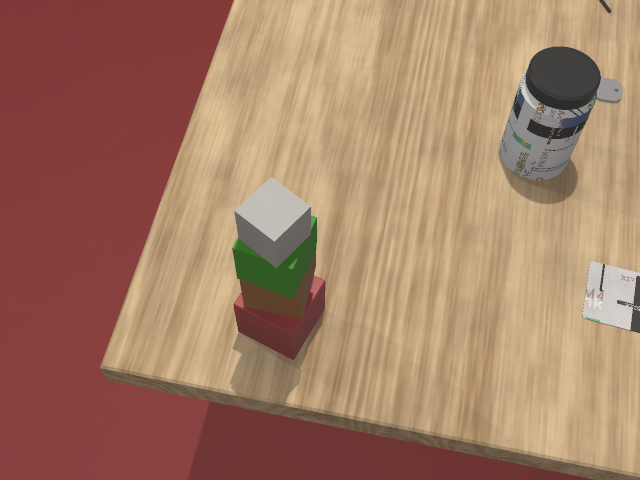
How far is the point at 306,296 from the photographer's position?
595mm

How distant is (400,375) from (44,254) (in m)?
1.05

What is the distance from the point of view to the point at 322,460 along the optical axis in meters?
1.32

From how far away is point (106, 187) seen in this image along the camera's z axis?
1.58 m

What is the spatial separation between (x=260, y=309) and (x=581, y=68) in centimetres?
31.1

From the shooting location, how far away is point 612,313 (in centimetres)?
65.6

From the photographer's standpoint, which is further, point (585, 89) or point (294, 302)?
point (585, 89)

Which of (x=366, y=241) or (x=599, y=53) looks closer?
(x=366, y=241)

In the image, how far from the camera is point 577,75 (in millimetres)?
638

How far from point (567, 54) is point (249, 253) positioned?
12.23 inches

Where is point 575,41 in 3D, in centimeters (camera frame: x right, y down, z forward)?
(25.0, -19.4, 80.6)

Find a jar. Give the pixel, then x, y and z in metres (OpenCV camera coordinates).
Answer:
(549, 112), at (0.179, -0.099, 0.642)

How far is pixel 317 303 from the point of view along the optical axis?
62.3 centimetres

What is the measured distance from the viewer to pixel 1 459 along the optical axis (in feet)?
4.32

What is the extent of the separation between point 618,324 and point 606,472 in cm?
11.8

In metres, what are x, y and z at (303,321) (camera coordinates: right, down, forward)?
(-0.012, 0.060, 0.606)

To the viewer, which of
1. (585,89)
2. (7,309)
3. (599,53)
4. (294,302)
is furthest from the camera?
(7,309)

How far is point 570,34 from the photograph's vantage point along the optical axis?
0.81 meters
